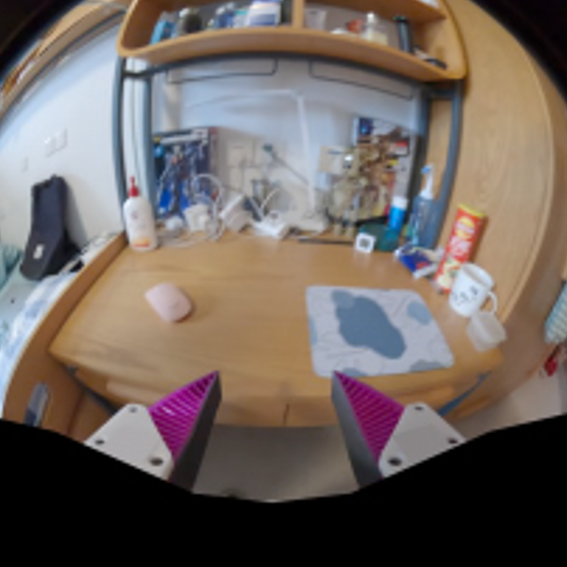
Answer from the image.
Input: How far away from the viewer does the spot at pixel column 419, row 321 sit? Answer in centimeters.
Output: 44.6 centimeters
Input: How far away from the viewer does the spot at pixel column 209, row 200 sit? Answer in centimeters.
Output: 74.3 centimeters
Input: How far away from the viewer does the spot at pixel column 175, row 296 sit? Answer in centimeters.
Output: 44.6 centimeters
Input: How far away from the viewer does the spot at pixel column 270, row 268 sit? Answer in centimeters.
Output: 57.8 centimeters
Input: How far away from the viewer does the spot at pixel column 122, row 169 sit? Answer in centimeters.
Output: 59.6 centimeters
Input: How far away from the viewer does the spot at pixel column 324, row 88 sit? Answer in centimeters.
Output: 58.3 centimeters
